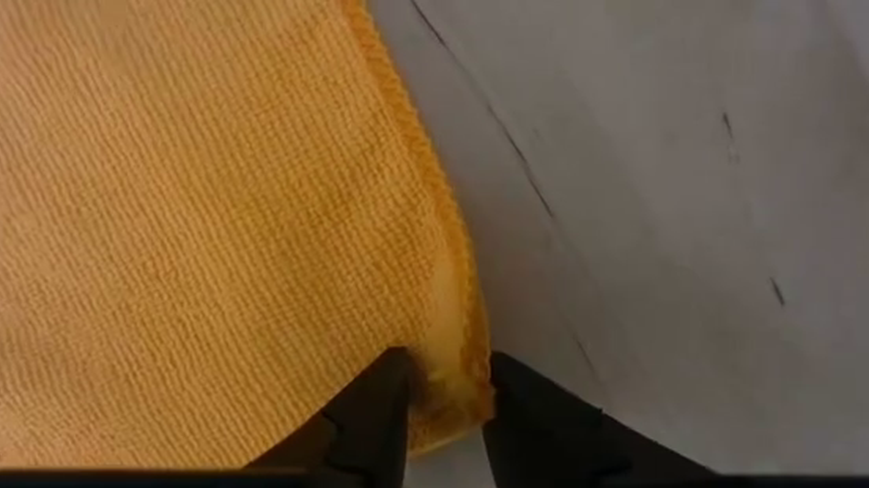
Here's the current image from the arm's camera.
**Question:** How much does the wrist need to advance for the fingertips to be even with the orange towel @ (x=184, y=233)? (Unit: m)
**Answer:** about 0.009 metres

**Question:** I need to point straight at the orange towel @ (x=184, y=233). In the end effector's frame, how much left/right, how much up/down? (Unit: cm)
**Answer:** 5.8 centimetres to the left, 2.9 centimetres up

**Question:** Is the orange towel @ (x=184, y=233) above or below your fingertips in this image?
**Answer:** above

